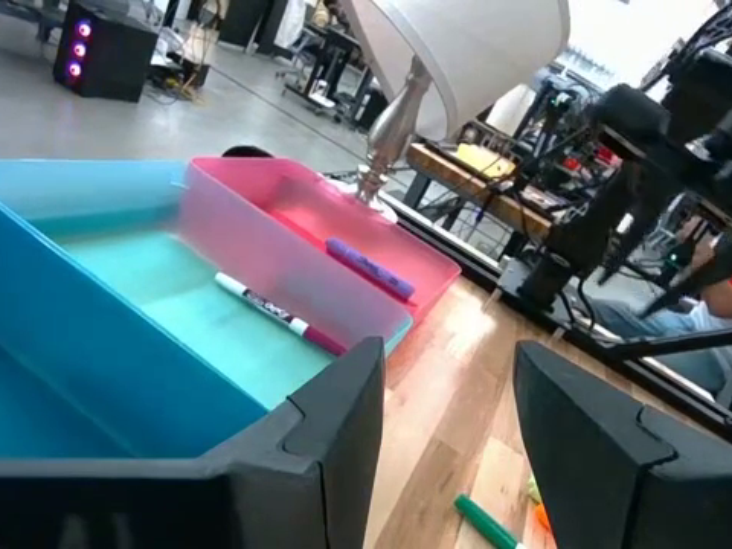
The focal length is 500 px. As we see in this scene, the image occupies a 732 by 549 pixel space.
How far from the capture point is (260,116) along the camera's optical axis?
4486mm

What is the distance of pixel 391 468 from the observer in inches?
13.14

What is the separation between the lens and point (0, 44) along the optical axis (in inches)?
129.94

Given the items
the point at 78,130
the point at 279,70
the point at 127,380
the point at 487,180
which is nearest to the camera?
the point at 127,380

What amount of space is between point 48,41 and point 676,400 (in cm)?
434.3

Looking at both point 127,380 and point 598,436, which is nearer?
point 598,436

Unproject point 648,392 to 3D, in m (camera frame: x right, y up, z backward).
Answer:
(0.411, -0.172, -0.678)

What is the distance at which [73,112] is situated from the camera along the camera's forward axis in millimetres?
2902

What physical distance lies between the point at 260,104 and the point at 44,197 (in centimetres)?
481.2

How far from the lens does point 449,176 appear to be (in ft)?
6.094

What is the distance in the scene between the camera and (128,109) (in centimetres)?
331.9

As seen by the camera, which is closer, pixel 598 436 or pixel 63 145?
pixel 598 436

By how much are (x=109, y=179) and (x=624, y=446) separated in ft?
1.353

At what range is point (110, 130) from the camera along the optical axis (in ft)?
9.533

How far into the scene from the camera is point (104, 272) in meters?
0.379

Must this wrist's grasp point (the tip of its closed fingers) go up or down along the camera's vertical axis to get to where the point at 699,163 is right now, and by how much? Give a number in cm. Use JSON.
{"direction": "up", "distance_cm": 8.4}

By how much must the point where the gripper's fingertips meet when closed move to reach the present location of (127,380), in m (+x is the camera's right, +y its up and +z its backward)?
(-0.140, -0.033, -0.151)

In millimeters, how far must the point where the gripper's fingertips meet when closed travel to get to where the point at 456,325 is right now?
485

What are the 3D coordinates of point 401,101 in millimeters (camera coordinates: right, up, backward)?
(48, 225, -642)

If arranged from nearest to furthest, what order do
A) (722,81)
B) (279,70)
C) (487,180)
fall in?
1. (722,81)
2. (487,180)
3. (279,70)

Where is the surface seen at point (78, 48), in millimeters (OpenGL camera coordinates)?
(-1679, 1331, -3065)

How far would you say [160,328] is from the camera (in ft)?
0.811

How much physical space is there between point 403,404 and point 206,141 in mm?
3399

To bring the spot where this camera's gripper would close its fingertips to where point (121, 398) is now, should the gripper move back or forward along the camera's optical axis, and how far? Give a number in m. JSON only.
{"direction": "forward", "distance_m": 0.155}

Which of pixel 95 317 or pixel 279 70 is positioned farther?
pixel 279 70

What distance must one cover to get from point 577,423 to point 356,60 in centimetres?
515.1

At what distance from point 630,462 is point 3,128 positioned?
292.9cm
